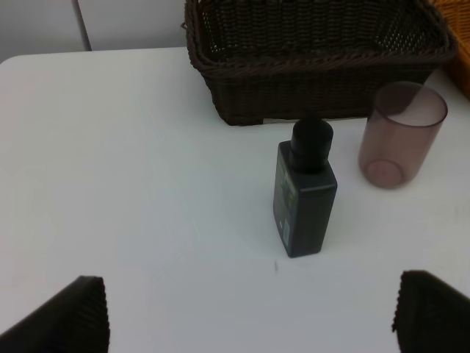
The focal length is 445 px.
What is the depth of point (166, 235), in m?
0.448
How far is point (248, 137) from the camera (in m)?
0.541
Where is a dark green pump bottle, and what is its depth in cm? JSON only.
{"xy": [305, 198], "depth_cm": 36.0}
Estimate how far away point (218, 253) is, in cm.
43.5
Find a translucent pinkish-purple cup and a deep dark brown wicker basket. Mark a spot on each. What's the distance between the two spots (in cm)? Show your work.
Translucent pinkish-purple cup: at (399, 135), depth ≈ 42.2 cm
Deep dark brown wicker basket: at (315, 80), depth ≈ 49.1 cm
Offset across the image ≈ 9.4 cm
Depth offset = 49.1 − 42.2 = 6.9 cm
Total distance = √(offset across the image² + depth offset²) = √(9.4² + 6.9²) = 11.7 cm
